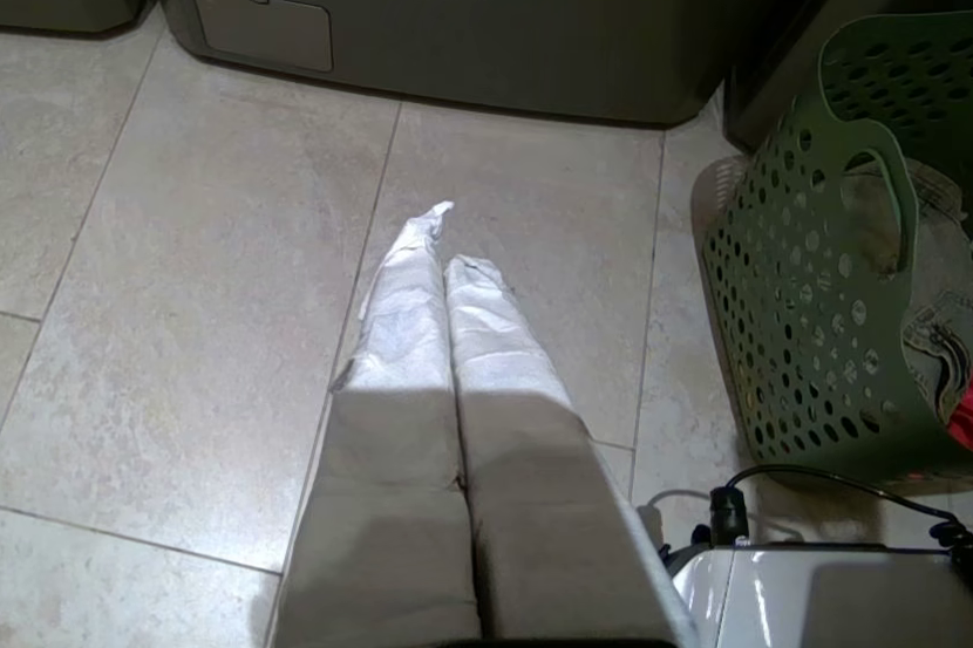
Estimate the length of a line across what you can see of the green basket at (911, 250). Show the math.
Actual size ≈ 38.2 cm
Opposite edges: (911, 16), (911, 479)
Apparent size = 479 - 16 = 463 px
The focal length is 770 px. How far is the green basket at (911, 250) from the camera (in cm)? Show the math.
Depth = focal length × actual size / apparent size = 770 × 38.2 / 463 = 63.5 cm
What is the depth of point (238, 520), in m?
0.767
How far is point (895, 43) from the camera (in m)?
0.650
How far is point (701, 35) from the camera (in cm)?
78.3
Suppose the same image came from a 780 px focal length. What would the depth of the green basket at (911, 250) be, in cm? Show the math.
Depth = focal length × actual size / apparent size = 780 × 38.2 / 463 = 64.4 cm
